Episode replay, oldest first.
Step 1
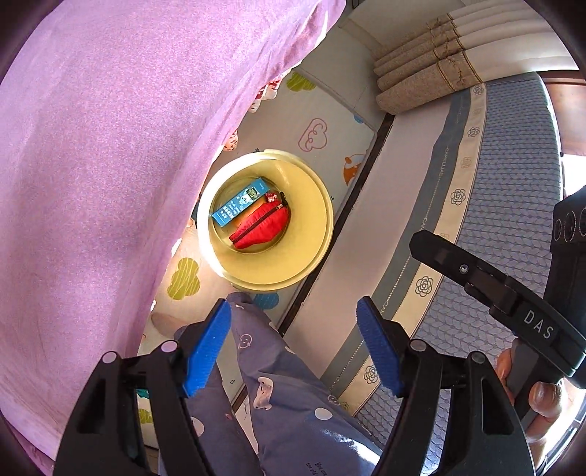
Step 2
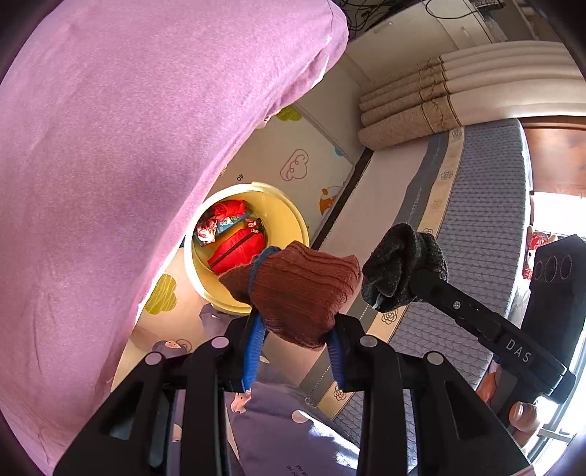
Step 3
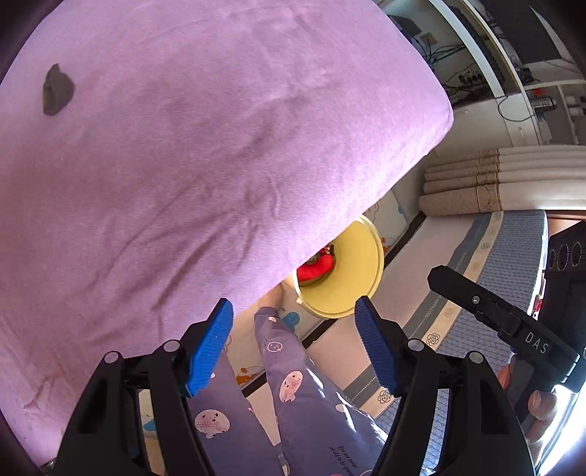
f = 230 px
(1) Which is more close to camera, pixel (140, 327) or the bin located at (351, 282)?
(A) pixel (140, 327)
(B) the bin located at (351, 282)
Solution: (A)
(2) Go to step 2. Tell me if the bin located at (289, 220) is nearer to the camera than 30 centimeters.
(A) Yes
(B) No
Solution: (B)
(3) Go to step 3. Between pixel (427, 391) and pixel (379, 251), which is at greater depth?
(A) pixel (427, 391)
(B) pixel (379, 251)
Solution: (B)
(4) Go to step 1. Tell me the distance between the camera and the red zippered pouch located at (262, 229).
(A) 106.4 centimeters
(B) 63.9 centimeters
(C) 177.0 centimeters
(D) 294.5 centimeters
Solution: (B)
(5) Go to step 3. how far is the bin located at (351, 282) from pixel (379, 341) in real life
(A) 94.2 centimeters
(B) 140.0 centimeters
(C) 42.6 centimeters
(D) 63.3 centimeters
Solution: (D)
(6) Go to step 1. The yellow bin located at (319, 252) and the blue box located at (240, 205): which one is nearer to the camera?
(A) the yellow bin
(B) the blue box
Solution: (A)
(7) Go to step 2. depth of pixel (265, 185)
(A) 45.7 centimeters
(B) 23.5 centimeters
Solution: (A)
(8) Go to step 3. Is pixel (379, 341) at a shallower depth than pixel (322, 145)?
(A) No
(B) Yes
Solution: (B)
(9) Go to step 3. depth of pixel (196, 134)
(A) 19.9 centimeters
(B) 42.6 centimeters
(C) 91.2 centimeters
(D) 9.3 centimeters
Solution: (A)
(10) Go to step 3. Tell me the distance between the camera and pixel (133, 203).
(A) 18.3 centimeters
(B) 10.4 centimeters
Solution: (A)
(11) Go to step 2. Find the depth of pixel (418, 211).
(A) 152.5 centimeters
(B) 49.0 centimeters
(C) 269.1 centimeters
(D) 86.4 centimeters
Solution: (B)
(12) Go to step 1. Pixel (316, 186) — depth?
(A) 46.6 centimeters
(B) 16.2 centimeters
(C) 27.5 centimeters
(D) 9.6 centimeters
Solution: (A)
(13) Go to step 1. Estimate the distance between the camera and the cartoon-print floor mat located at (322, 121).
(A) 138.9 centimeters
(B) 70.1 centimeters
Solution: (B)
